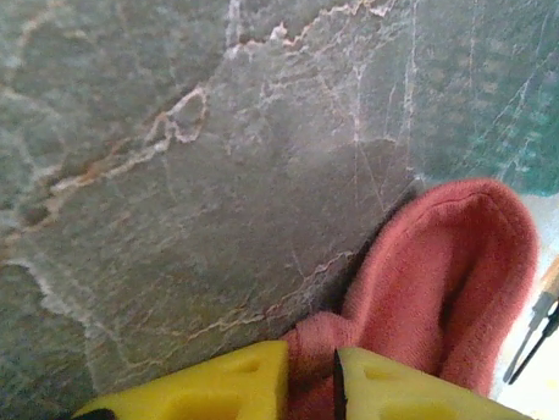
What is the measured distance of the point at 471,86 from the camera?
0.110 metres

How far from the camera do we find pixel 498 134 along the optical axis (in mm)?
139

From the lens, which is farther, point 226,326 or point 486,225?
point 486,225

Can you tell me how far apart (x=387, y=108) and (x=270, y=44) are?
34 mm

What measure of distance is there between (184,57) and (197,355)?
4.8 centimetres

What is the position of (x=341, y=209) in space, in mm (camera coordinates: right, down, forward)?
(12, 0, 92)

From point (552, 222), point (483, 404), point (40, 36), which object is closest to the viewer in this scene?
point (40, 36)

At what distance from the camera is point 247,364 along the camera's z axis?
8.3 cm

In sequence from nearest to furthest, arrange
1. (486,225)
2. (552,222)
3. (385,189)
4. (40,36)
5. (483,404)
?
(40,36) < (483,404) < (385,189) < (486,225) < (552,222)

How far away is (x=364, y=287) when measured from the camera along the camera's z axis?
0.103 meters

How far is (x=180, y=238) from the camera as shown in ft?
0.213

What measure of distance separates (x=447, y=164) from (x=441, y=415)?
0.227 feet

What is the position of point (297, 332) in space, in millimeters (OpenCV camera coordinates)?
(4, 24, 96)

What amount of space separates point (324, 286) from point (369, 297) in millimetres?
11

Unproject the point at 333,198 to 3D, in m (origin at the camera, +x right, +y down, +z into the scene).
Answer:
(0.010, -0.002, 0.088)

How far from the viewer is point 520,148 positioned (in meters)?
0.160

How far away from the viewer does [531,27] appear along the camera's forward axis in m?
0.122

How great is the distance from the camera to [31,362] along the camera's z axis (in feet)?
0.186

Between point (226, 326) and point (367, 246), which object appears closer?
point (226, 326)

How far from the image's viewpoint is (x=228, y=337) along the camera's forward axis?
8.4cm

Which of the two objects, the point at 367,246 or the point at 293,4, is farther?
the point at 367,246

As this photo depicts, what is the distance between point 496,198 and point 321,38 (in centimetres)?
7.4
